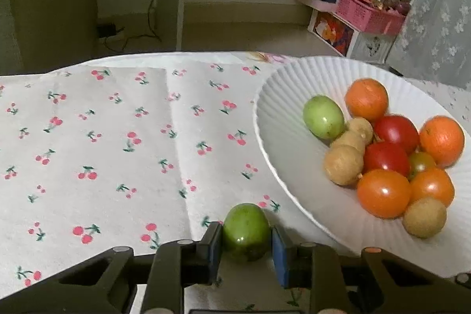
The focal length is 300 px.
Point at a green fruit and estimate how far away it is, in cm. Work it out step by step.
Position in the image: (324, 119)
Opposite edges: (310, 99), (337, 136)
Size in the image = √((337 − 310)² + (136 − 99)²) = 46 px
True size ≈ 3.2 cm
Distance = focal length × true size / size in the image = 300 × 3.2 / 46 = 20.9 cm
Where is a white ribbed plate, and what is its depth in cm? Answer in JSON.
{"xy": [293, 153], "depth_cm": 18.0}
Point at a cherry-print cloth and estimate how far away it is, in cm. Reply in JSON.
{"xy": [87, 158], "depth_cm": 18.7}
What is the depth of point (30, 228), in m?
0.144
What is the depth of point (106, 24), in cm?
90.7
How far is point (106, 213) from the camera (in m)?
0.164
